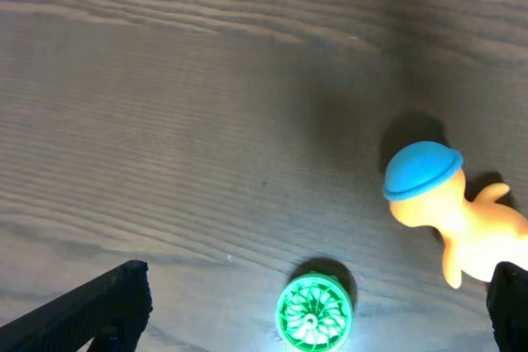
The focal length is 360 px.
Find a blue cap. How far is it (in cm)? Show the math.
Pixel: (426, 163)
Endpoints: (383, 187), (452, 149)
Apparent size = √((452 − 383)² + (187 − 149)²) = 79 px
Physical size ≈ 4.8 cm
Distance = focal length × physical size / apparent size = 360 × 4.8 / 79 = 21.9 cm
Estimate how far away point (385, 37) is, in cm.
28.0
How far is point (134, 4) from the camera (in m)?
0.314
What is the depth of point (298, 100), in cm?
28.2
